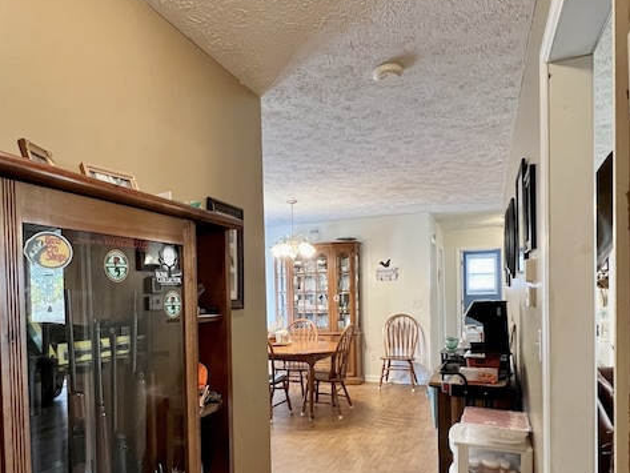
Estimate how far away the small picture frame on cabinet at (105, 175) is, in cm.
139.5
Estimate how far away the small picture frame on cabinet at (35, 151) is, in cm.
114.6
